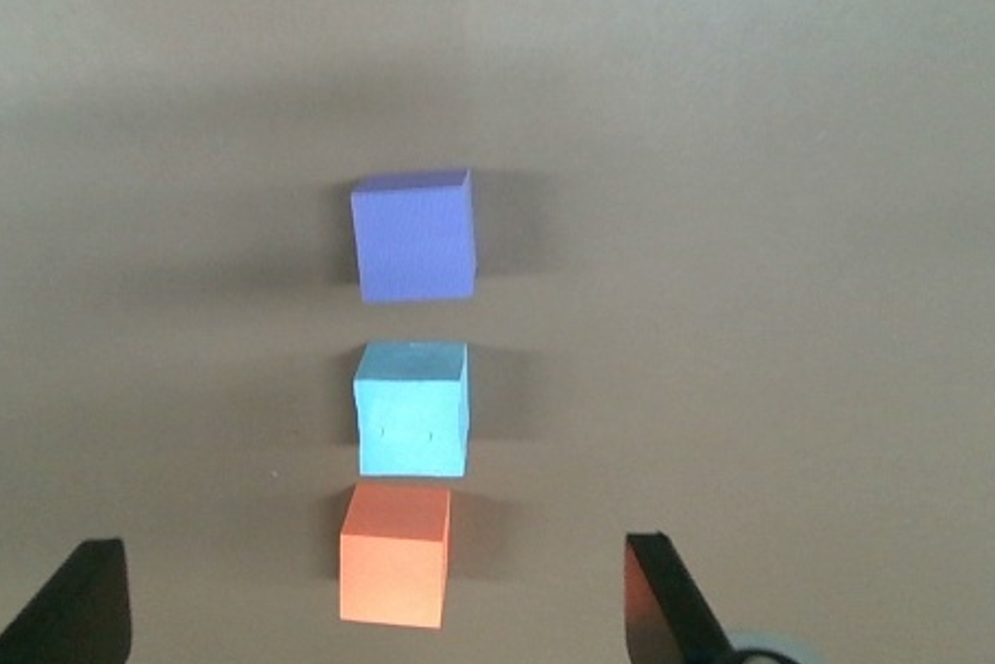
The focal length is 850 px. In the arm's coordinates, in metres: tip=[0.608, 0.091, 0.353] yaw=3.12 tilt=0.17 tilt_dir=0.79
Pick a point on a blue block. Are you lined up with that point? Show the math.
Blue block: pixel (411, 385)
Where the gripper would land: (473, 217)
Error right in the image ~ -0.034 m
Error up in the image ~ -0.094 m
Image right, in the arm's axes = (cos(yaw), sin(yaw)) = (cos(3.12), sin(3.12)) = (-1.000, 0.022)
Image up, in the arm's axes = (-sin(yaw), cos(yaw)) = (-0.022, -1.000)
Move = error right * image right + error up * image up = -0.034 * (-1.000, 0.022) + (-0.094) * (-0.022, -1.000) = (0.036, 0.093) m
Goal = tip + move = (0.608, 0.091) + (0.036, 0.093) = (0.644, 0.184) m
Length of the move = sqrt(0.036**2 + 0.093**2) = 0.100 m
Lined up (within 0.02 m)? 0.100 >= 0.02, so no
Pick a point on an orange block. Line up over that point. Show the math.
Orange block: pixel (396, 527)
Where the gripper would land: (473, 217)
Error right in the image ~ -0.048 m
Error up in the image ~ -0.192 m
Image right, in the arm's axes = (cos(yaw), sin(yaw)) = (cos(3.12), sin(3.12)) = (-1.000, 0.022)
Image up, in the arm's axes = (-sin(yaw), cos(yaw)) = (-0.022, -1.000)
Move = error right * image right + error up * image up = -0.048 * (-1.000, 0.022) + (-0.192) * (-0.022, -1.000) = (0.052, 0.191) m
Goal = tip + move = (0.608, 0.091) + (0.052, 0.191) = (0.660, 0.282) m
Length of the move = sqrt(0.052**2 + 0.191**2) = 0.198 m
Lined up to begin with (within 0.02 m)? 0.198 >= 0.02, so no
